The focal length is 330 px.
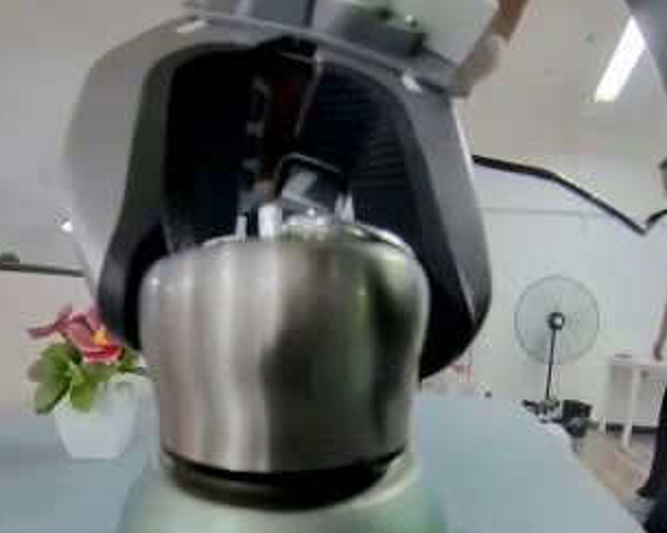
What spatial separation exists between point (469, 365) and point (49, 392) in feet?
13.132

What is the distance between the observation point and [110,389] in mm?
232

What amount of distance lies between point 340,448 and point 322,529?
18 millimetres

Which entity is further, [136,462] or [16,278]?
[16,278]

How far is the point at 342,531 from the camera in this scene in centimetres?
5.3

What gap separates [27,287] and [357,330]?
0.677 meters

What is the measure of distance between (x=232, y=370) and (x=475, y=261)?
0.190 ft

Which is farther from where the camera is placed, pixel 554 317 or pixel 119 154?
pixel 554 317

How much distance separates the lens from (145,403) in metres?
0.463

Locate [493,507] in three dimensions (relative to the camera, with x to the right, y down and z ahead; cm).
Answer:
(12.9, 16.6, 19.5)

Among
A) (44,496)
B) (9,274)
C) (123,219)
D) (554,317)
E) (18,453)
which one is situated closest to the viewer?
(123,219)

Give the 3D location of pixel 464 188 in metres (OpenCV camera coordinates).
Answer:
(0.033, -0.020, 0.087)

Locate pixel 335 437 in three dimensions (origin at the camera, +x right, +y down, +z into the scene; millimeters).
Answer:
(1, 34, 60)

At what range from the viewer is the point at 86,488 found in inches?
6.48

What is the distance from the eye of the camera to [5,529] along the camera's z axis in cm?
9.2

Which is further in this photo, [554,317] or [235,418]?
[554,317]

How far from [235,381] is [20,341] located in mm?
650

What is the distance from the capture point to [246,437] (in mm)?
56

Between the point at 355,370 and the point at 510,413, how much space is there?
589mm

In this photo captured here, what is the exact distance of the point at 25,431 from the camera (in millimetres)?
257

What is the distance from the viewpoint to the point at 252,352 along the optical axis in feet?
0.186

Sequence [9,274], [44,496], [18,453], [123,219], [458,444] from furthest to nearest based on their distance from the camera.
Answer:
[9,274]
[458,444]
[18,453]
[44,496]
[123,219]

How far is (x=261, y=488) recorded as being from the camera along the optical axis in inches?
2.17
